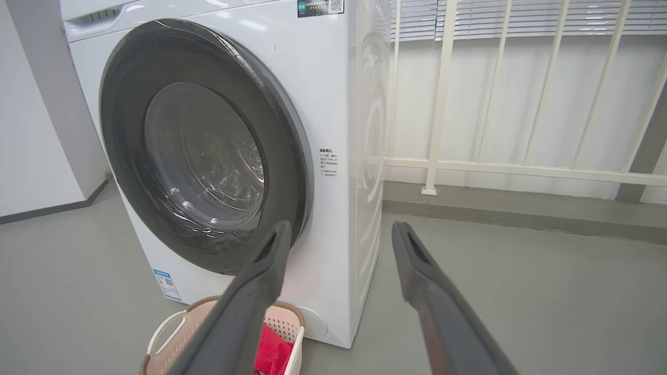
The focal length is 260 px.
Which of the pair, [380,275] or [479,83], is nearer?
[380,275]

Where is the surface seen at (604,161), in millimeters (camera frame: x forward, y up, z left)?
(998, 92, -1134)

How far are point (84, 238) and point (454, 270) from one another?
1.548 metres

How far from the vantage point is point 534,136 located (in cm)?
100.3

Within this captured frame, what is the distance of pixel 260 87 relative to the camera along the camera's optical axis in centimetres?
35.6

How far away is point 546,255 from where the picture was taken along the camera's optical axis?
0.870 metres

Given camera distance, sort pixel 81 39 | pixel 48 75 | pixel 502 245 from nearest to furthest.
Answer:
pixel 81 39, pixel 502 245, pixel 48 75

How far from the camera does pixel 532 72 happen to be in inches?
37.96

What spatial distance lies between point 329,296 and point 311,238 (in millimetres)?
137

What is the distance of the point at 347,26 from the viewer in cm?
33.1

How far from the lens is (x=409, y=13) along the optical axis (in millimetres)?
996

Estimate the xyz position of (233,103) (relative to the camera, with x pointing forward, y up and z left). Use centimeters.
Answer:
(40.7, 12.8, 15.5)

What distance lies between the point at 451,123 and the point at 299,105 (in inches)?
37.19

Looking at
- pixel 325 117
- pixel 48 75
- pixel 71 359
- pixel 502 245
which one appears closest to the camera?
pixel 325 117

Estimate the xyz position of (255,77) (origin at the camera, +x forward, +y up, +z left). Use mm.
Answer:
(355, 149, 106)

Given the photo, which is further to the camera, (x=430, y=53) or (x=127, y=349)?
(x=430, y=53)

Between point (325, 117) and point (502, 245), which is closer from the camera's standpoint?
point (325, 117)

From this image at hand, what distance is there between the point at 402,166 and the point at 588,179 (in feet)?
2.475

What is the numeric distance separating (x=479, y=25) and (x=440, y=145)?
482 mm

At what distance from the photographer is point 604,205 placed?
106.1 centimetres

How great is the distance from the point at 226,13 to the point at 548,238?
1.259 meters

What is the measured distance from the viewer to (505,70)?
3.249 feet

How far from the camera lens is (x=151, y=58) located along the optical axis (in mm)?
412
